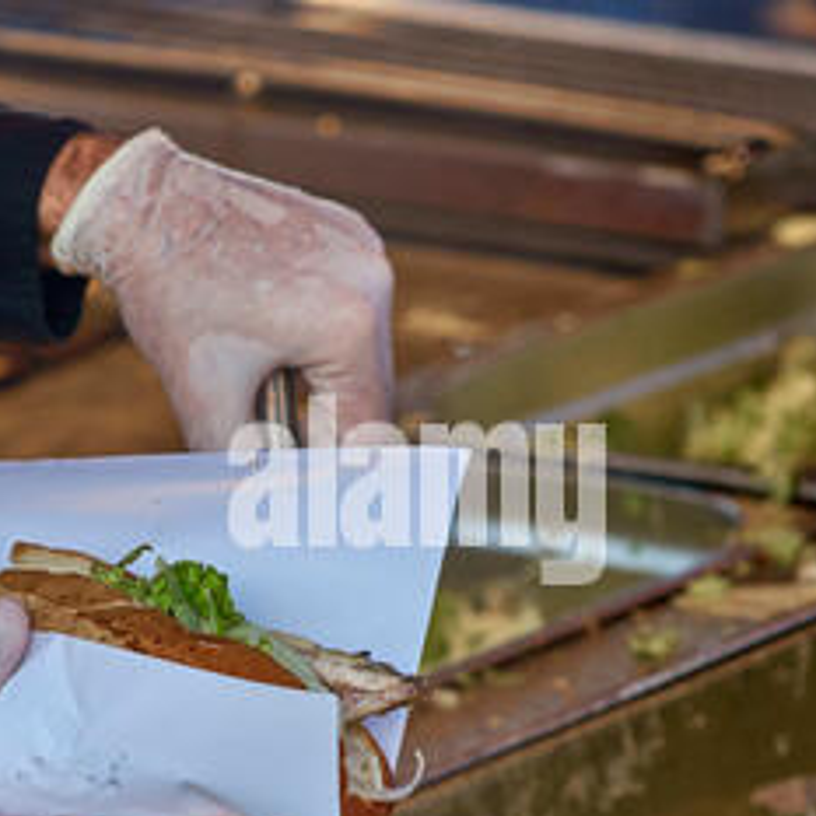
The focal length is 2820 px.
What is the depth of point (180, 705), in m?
0.910
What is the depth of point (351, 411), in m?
1.124
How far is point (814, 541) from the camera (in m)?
1.404
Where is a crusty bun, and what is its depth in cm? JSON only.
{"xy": [166, 639], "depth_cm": 94.1}
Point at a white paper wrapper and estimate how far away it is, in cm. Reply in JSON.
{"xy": [148, 702], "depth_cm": 91.0}
